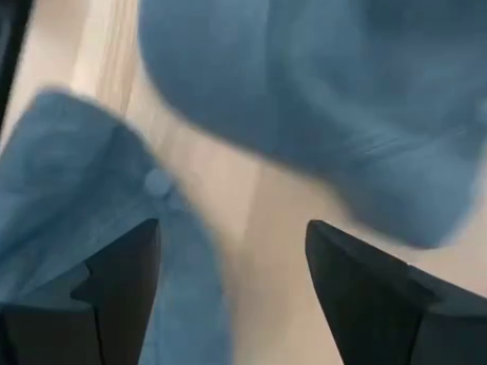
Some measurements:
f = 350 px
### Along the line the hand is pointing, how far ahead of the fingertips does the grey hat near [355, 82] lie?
around 9.4 cm

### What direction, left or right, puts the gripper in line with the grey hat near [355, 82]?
right

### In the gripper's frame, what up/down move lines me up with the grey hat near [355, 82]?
up: 4.1 cm

